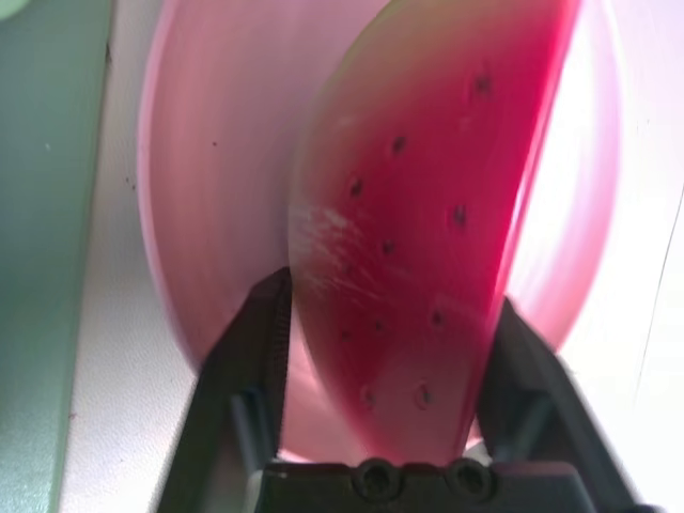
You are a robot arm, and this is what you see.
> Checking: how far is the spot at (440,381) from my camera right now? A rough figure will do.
9 centimeters.
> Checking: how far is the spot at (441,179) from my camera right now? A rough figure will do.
8 centimeters.
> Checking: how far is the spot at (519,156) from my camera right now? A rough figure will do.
7 centimeters.
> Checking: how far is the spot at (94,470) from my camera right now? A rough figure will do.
12 centimeters.
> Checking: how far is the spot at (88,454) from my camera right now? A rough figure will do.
11 centimeters.
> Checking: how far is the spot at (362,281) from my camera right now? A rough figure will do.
10 centimeters.
